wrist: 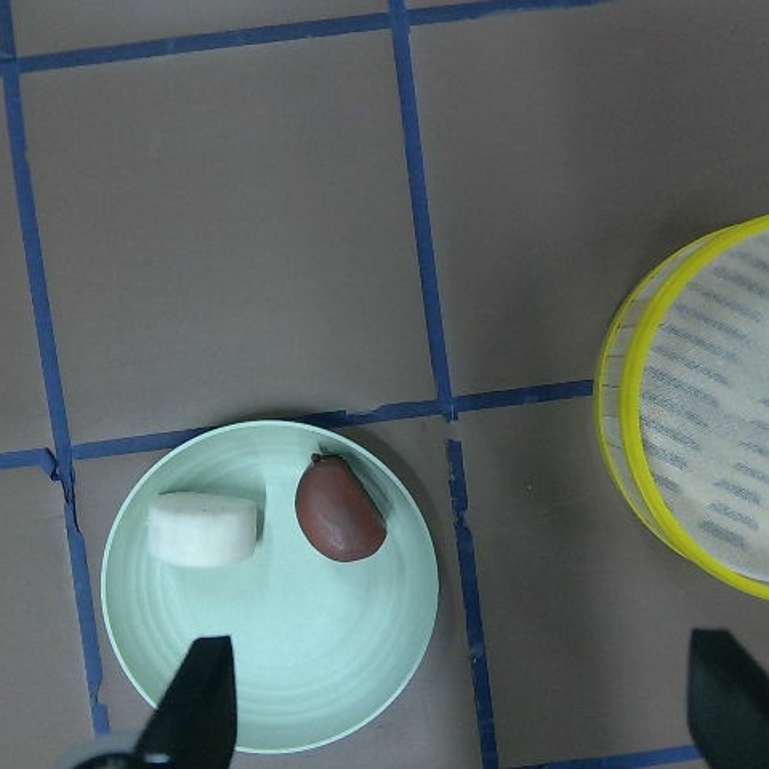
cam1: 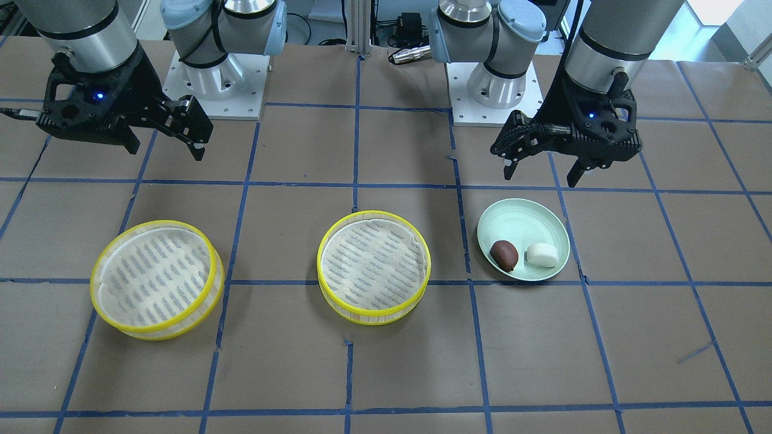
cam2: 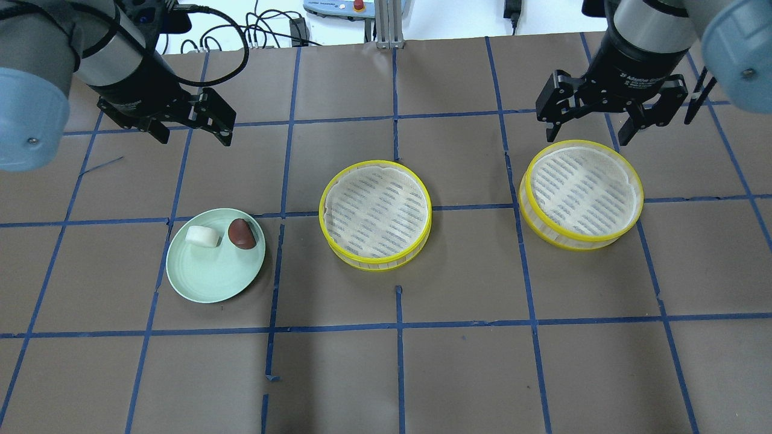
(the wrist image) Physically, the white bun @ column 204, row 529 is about 0.065 m in length.
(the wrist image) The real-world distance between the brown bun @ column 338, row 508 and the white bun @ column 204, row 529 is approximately 0.087 m.
